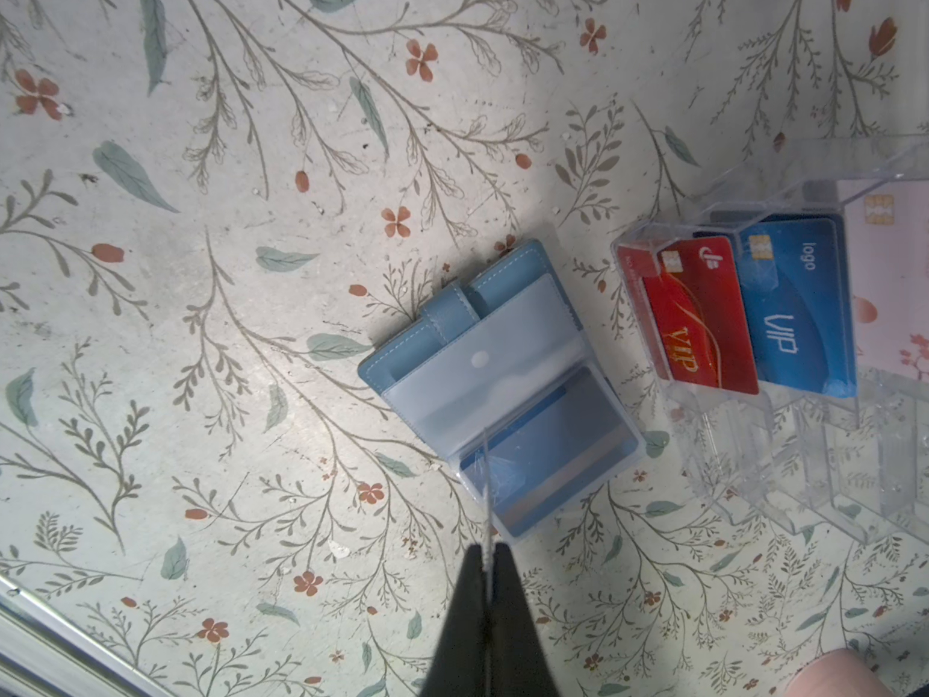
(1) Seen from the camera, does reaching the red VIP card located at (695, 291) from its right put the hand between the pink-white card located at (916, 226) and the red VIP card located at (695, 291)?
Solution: Yes
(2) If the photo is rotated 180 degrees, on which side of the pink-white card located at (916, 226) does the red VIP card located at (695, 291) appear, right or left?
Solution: Right
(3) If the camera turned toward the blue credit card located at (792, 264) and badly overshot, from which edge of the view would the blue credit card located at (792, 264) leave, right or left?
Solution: Left
